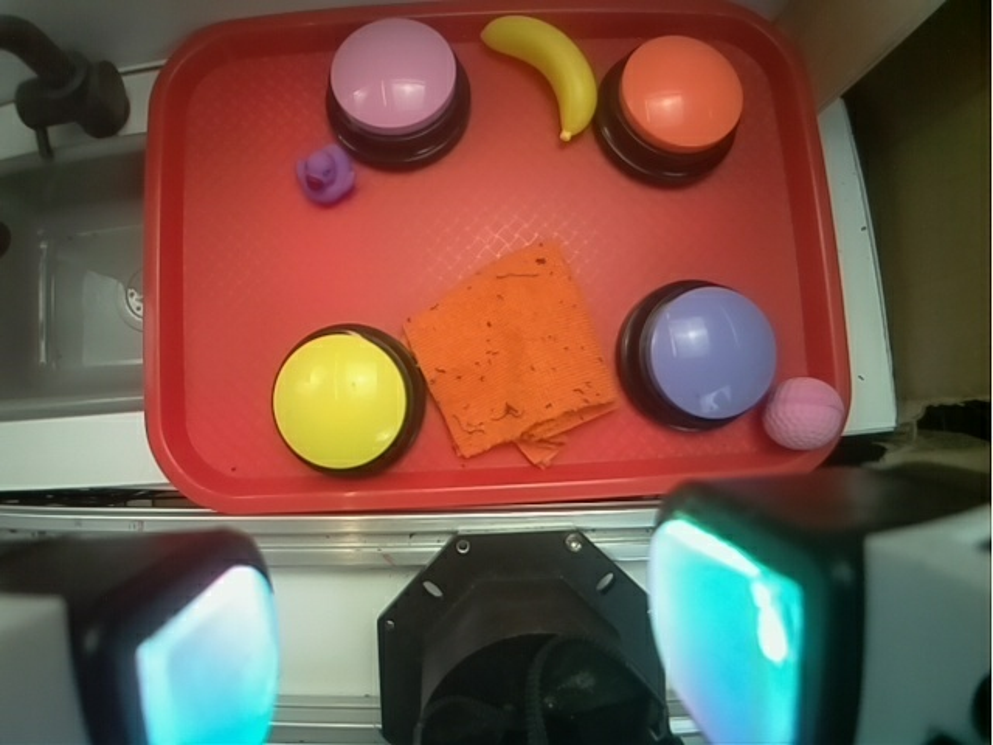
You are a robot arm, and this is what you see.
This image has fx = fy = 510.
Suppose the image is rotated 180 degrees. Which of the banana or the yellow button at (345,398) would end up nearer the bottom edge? the banana
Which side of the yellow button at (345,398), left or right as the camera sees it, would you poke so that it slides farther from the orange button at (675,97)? right
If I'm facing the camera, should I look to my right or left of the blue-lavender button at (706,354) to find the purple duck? right
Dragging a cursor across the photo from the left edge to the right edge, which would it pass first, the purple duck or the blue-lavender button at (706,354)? the purple duck
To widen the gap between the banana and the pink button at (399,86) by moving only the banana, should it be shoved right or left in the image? right
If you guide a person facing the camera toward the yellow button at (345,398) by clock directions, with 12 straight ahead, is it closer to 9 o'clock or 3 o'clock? 3 o'clock
